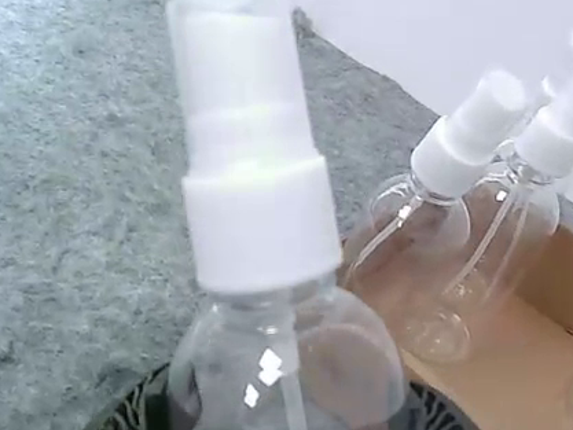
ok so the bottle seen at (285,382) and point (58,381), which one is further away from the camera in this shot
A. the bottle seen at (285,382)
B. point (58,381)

B

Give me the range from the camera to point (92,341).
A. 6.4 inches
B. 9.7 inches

B

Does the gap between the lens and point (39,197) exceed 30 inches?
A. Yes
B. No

B

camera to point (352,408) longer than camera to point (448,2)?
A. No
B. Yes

A

